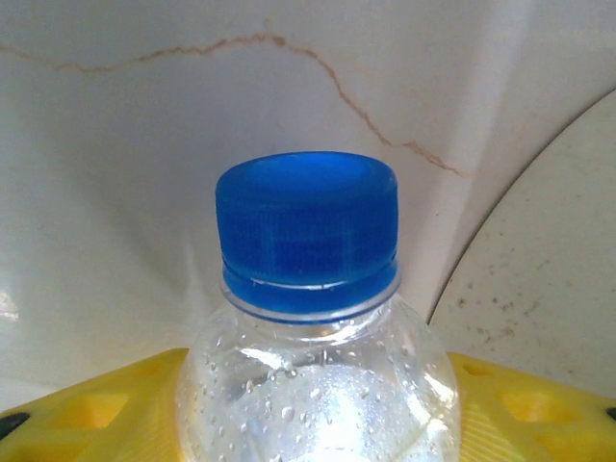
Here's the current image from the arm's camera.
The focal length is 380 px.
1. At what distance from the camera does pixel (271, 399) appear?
7.0 centimeters.
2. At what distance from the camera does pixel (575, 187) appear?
10.9 centimeters.
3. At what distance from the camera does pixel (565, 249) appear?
10.3 centimeters.
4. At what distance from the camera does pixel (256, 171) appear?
8.0 centimeters.
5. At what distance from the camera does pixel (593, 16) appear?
10.7 centimeters.
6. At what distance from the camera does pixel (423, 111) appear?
9.5 centimeters.
